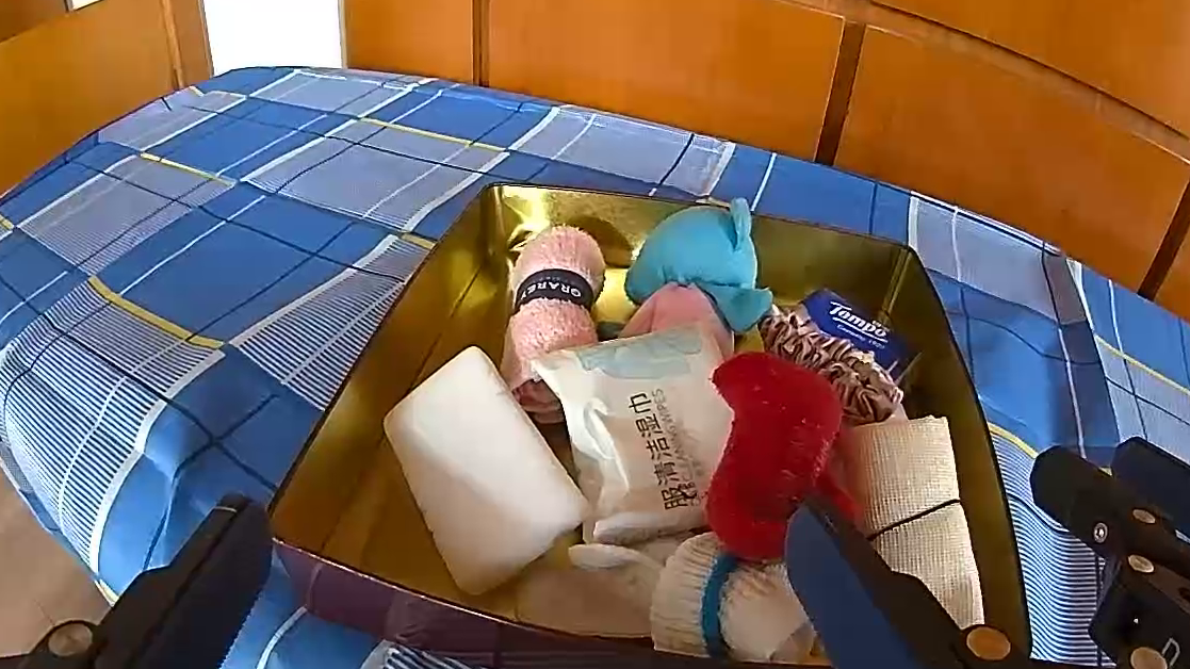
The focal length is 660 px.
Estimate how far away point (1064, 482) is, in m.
0.131
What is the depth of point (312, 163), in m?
0.530
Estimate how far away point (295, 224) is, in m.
0.451
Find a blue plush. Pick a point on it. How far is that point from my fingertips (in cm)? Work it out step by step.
Where the fingertips would meet: pixel (527, 482), depth ≈ 13.1 cm
Blue plush: pixel (701, 248), depth ≈ 31.4 cm
Ahead = object depth - fingertip depth = 31.4 - 13.1 = 18.3 cm
Right of the fingertips ≈ 8.5 cm
Down from the fingertips ≈ -6.6 cm
Total distance = sqrt(ahead^2 + right^2 + down^2) = sqrt(18.3^2 + 8.5^2 + (-6.6)^2) = 21.2 cm
